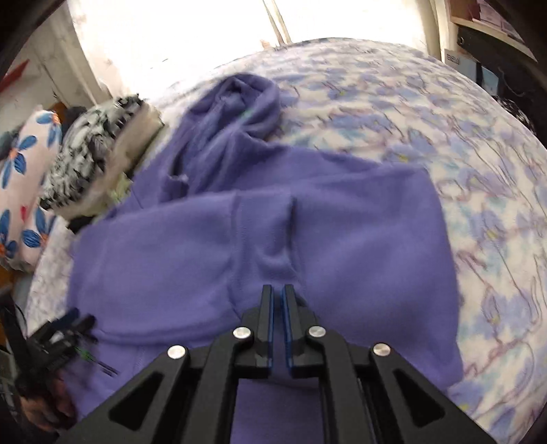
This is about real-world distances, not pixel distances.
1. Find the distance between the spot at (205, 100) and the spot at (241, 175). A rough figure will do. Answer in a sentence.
A string stretched from the spot at (205, 100) to the spot at (241, 175) would measure 25 cm.
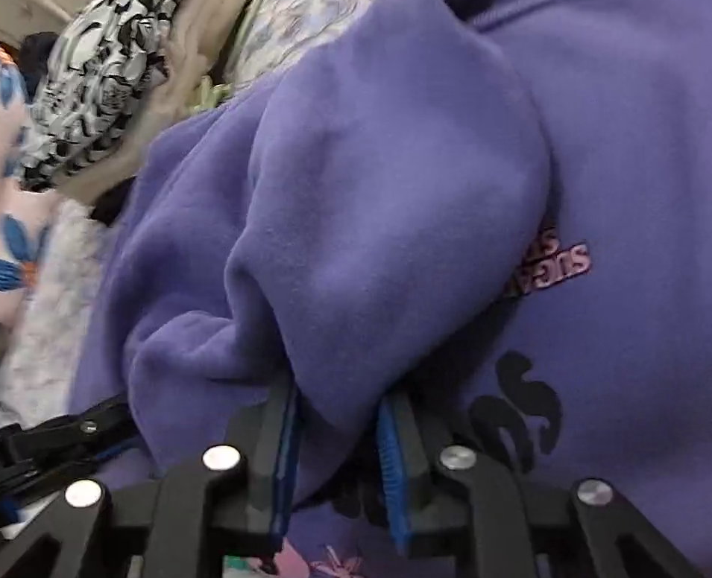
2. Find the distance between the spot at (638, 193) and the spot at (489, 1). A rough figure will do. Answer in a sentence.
A string stretched from the spot at (638, 193) to the spot at (489, 1) would measure 14 cm.
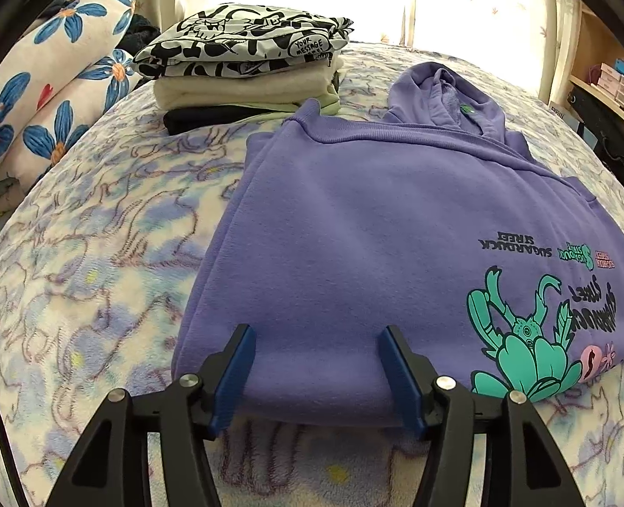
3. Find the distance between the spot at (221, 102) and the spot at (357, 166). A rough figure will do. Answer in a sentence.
A string stretched from the spot at (221, 102) to the spot at (357, 166) would measure 26 cm.
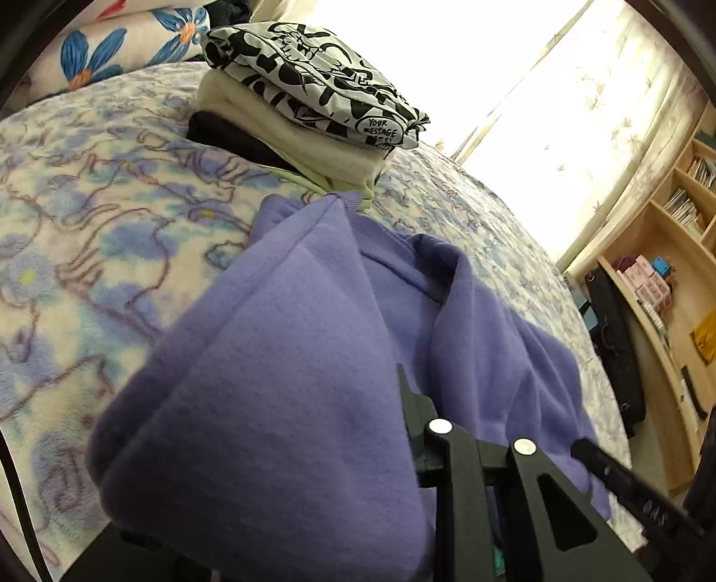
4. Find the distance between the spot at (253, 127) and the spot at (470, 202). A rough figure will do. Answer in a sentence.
A string stretched from the spot at (253, 127) to the spot at (470, 202) would measure 59 cm.
